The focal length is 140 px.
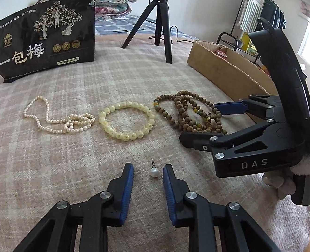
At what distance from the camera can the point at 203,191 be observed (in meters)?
0.123

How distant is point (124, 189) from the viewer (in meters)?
0.079

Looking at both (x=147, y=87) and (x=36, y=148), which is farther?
(x=147, y=87)

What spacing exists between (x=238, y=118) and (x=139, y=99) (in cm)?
16.4

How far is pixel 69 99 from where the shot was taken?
0.169 m

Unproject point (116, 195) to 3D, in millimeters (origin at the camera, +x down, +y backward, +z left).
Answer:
(40, -74, 22)

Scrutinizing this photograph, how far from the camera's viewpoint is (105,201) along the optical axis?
67mm

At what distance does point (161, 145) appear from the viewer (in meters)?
0.150

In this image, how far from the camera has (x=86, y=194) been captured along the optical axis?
0.100 m

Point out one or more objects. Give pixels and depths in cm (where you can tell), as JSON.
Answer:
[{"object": "black tripod", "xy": [160, 23]}, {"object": "pearl necklace", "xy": [60, 121]}, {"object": "black snack bag", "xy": [46, 45], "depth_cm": 18.2}, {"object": "pearl stud earring", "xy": [154, 171], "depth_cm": 12.4}, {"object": "pale yellow bead bracelet", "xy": [127, 123]}]

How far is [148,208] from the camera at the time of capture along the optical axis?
10.5cm

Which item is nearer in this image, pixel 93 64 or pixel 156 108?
pixel 156 108

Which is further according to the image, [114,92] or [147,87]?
[147,87]

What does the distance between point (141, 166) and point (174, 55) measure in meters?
0.320

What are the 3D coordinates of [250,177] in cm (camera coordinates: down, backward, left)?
(6.2, -14.3, -12.2)

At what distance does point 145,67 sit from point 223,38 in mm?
2104

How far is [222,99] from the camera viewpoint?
241 mm

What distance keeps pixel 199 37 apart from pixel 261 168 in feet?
7.217
